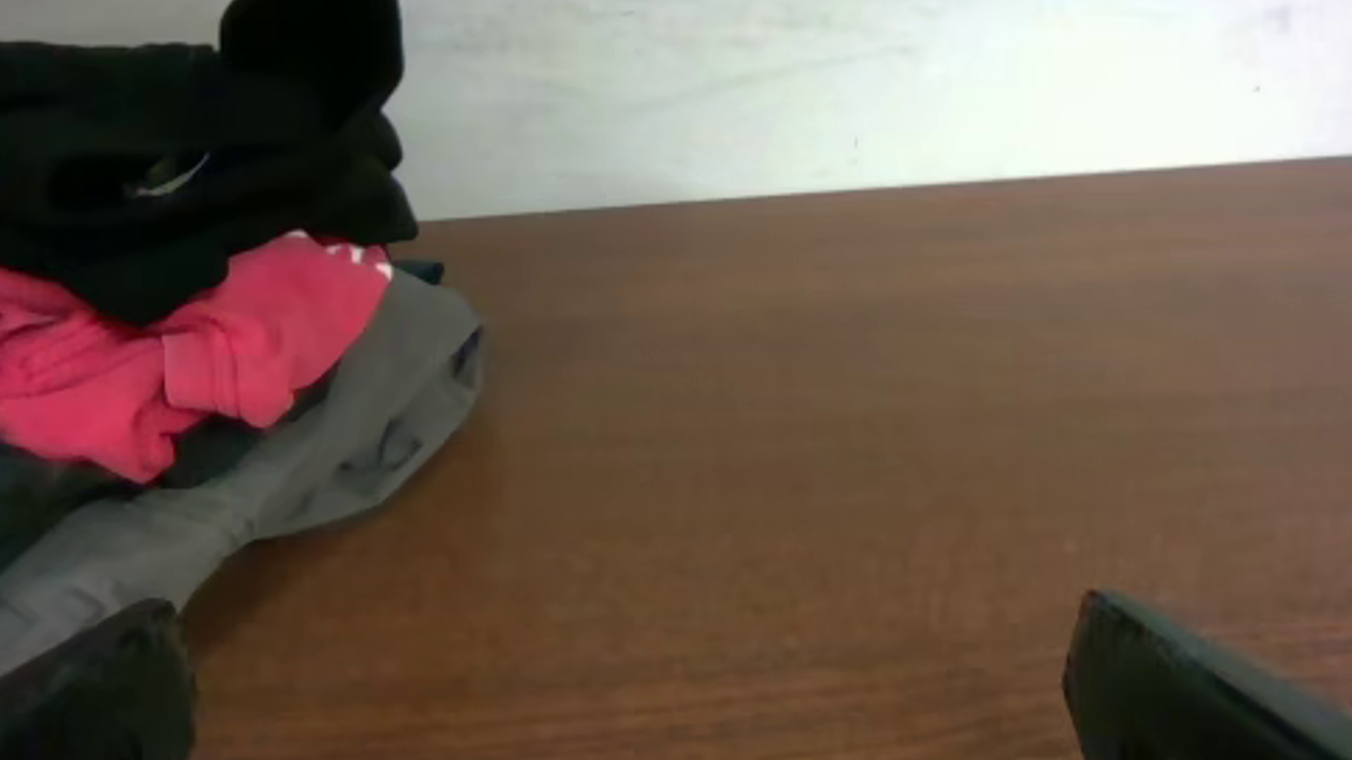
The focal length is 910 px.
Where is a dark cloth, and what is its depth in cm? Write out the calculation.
Position in the image: (90, 169)
Endpoints: (51, 45), (99, 309)
Size in pixels = √((99 - 51)² + (309 - 45)²) = 268 px
Actual size ≈ 9.5 cm
Depth = focal length · actual size / size in pixels = 910 · 9.5 / 268 = 32.3 cm
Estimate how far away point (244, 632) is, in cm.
32.0
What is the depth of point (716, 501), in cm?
36.3
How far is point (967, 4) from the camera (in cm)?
56.2
